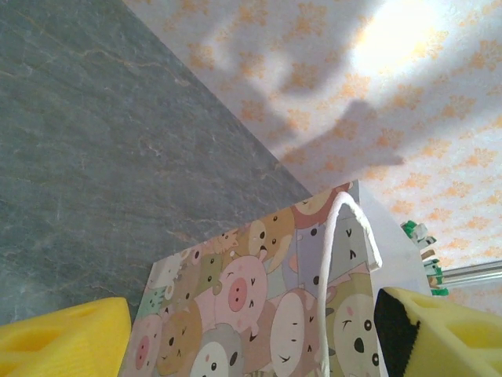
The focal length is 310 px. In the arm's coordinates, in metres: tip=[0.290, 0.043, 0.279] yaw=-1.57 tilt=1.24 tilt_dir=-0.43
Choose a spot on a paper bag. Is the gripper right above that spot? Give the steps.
Paper bag: at (236, 275)
Where the gripper would land: left of the image
Error right in the image ≈ 0.111 m
Error up in the image ≈ 0.060 m
Image right, in the arm's axes = (cos(yaw), sin(yaw)) = (cos(-1.57), sin(-1.57)) = (0.001, -1.000)
Image up, in the arm's axes = (-sin(yaw), cos(yaw)) = (1.000, 0.001)
Move = error right · image right + error up · image up = 0.111 · (0.001, -1.000) + 0.060 · (1.000, 0.001) = (0.060, -0.111) m
Target = tip + move = (0.290, 0.043) + (0.060, -0.111) = (0.350, -0.068) m
Distance to move = √(0.060² + (-0.111)²) = 0.126 m
Lined up (within 0.02 m)? 0.126 ≥ 0.02, so no
